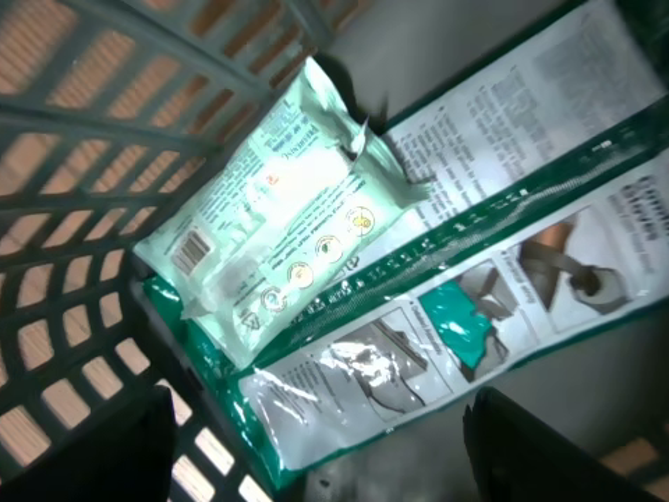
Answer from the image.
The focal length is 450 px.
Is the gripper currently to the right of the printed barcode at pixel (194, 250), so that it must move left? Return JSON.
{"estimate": true}
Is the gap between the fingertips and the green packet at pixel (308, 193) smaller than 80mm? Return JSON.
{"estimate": false}
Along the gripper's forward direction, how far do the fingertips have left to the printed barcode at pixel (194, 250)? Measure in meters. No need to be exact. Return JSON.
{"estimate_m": 0.13}
